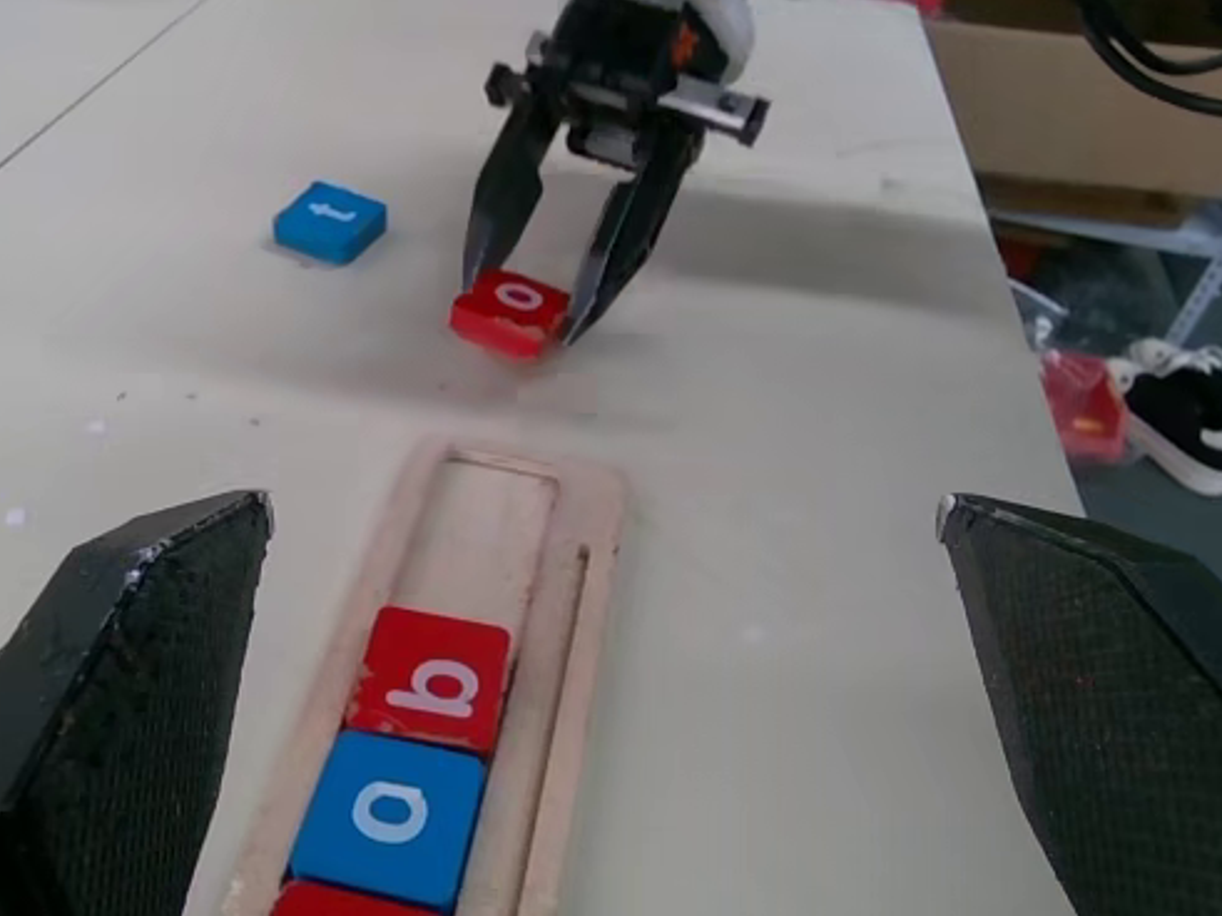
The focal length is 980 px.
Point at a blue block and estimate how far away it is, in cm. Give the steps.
Location: (394, 812)
Edges: (313, 799), (470, 836)
Size in pixels = √((470 - 313)² + (836 - 799)²) = 161 px
Physical size ≈ 3.0 cm
Distance = focal length · physical size / size in pixels = 980 · 3.0 / 161 = 18.3 cm
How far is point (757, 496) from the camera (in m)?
0.264
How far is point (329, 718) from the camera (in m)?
0.199
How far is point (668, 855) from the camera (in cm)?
18.7
